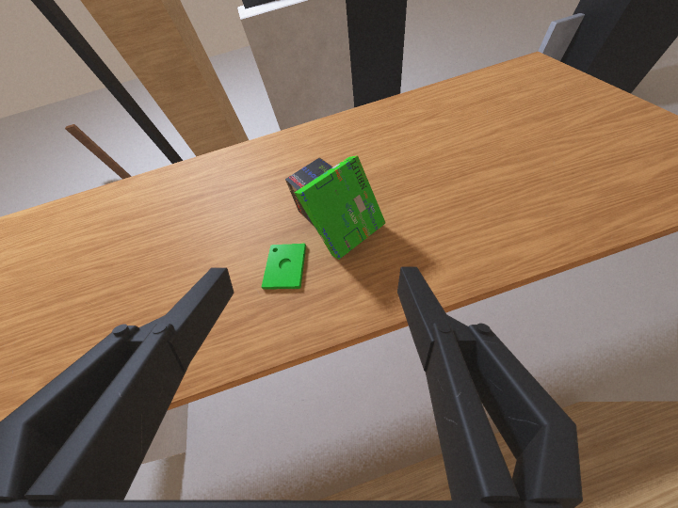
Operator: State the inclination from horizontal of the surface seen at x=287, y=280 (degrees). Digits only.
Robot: 0
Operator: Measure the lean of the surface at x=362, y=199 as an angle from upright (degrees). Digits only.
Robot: 30
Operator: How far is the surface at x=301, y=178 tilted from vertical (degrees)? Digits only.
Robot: 90
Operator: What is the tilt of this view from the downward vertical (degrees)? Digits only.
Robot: 33
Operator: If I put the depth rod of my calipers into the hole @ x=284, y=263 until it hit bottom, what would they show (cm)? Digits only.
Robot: 0.4
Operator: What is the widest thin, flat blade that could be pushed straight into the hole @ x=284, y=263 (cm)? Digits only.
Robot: 2.2
